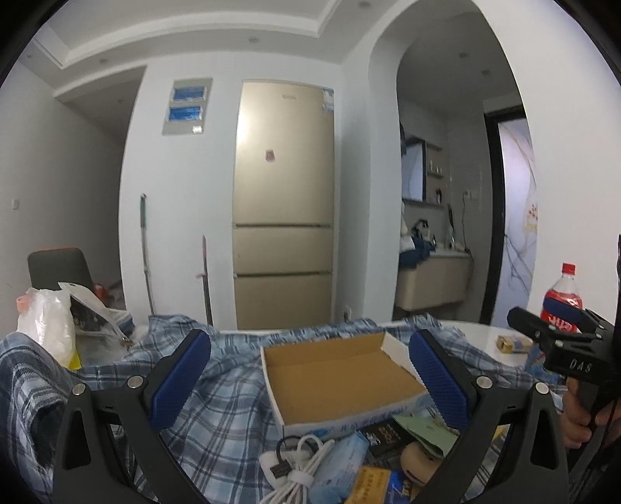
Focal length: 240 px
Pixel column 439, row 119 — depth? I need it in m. 1.94
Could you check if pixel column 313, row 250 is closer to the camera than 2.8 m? Yep
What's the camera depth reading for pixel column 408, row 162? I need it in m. 2.04
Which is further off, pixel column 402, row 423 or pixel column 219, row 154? pixel column 219, row 154
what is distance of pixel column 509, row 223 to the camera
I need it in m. 1.47
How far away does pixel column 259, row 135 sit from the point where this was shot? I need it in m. 1.07
